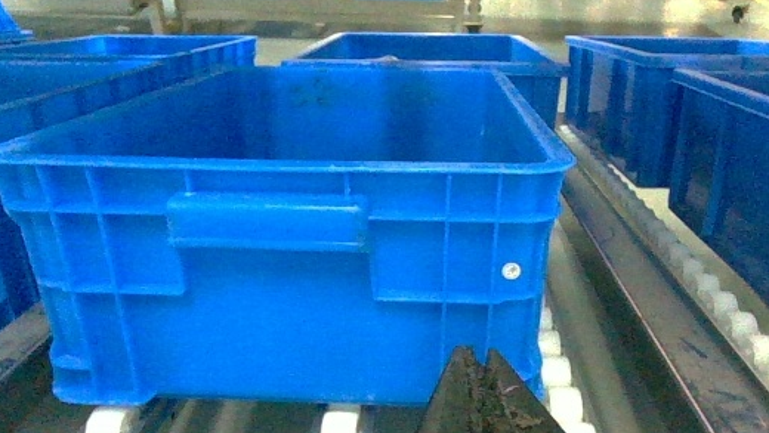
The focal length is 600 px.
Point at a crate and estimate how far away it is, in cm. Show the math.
Location: (272, 240)
Edges: (24, 234), (549, 234)
Size in pixels = 549 - 24 = 525 px
Real size ≈ 29.3 cm
Distance from the camera = focal length · real size / size in pixels = 600 · 29.3 / 525 = 33.5 cm
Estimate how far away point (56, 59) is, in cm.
75.6
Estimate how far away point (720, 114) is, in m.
0.600
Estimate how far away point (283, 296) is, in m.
0.336
